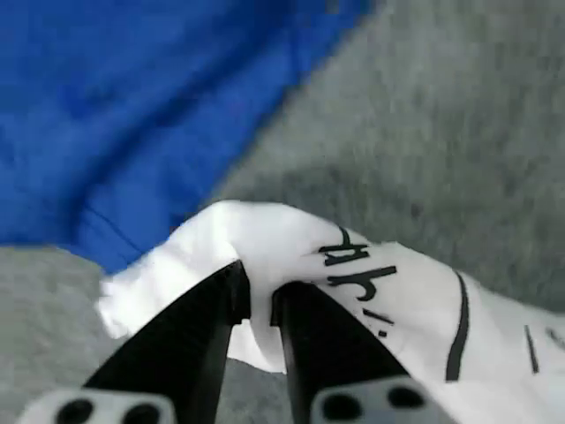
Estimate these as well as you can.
<question>What is the direct line distance between the blue shirt @ column 133, row 98 and the spot at pixel column 373, row 391?</question>
<answer>Roughly 12.4 cm.</answer>
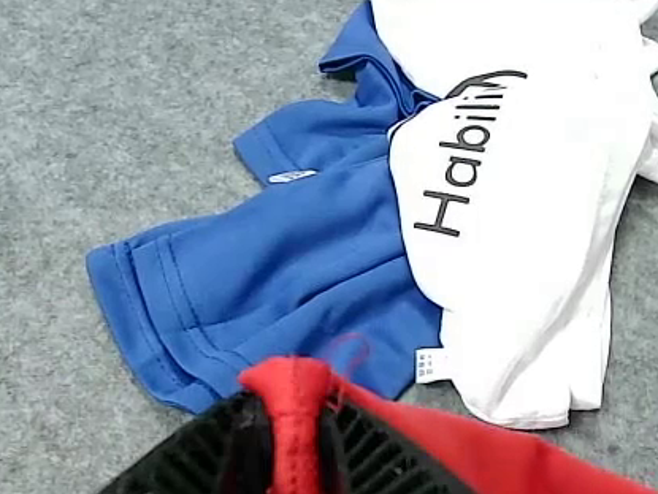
<question>What is the direct line distance between the blue shirt @ column 292, row 254 and the white printed shirt @ column 528, row 184?</question>
<answer>Roughly 10.1 cm.</answer>
